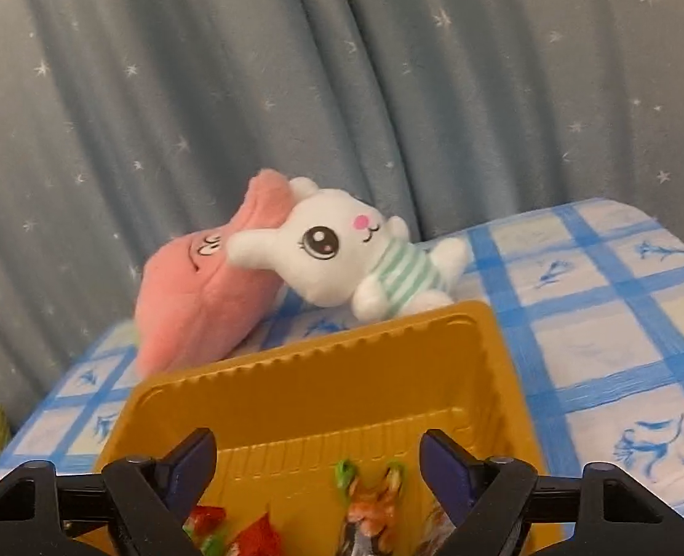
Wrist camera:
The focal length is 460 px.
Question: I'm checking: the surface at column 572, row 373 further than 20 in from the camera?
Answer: no

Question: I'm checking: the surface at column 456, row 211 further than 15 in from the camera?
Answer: yes

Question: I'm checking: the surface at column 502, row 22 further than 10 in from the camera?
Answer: yes

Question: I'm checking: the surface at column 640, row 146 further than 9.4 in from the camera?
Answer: yes

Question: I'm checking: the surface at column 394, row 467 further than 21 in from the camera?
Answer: no

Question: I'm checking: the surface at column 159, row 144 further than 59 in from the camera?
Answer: no

